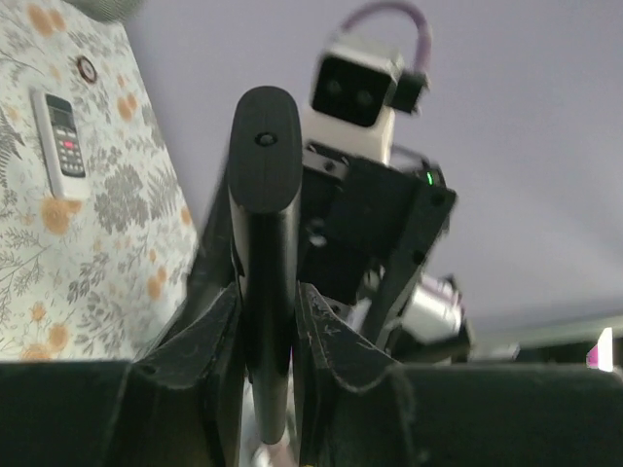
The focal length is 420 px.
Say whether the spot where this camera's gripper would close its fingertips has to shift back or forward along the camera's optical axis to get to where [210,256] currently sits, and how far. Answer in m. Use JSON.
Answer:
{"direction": "forward", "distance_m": 0.046}

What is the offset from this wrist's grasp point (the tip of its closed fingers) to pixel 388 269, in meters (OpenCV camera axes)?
(0.052, -0.002, 0.066)

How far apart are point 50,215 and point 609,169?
3.007ft

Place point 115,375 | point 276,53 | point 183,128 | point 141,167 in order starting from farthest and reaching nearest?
point 183,128 → point 276,53 → point 141,167 → point 115,375

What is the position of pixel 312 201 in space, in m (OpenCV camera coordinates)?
(0.000, -0.019, 0.252)

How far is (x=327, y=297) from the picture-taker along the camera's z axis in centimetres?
26.2

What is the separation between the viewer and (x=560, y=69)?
0.75m

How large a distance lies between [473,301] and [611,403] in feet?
3.09

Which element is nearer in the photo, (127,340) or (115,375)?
(115,375)

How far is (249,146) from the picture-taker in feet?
0.27

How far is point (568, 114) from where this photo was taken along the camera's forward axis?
0.77 metres

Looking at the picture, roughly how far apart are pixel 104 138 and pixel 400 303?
56.1 centimetres

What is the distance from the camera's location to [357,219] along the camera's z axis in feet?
0.79

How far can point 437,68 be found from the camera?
30.09 inches

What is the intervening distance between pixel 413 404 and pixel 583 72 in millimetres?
897

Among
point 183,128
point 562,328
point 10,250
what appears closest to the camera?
point 10,250

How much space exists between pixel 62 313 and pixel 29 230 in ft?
0.33

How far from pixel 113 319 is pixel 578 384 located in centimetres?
59.1

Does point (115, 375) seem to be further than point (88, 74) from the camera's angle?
No

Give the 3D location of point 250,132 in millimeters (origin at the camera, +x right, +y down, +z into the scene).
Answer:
(-12, -20, 83)

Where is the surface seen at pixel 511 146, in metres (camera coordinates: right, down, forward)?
(0.367, -0.161, 0.800)

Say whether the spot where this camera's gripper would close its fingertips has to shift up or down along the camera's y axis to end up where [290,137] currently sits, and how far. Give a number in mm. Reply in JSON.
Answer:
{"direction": "up", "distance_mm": 39}

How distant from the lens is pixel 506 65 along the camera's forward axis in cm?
75.5

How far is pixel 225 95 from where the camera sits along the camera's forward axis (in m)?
0.80

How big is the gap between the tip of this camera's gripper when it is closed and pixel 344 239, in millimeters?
102

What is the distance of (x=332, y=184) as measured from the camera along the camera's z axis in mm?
248
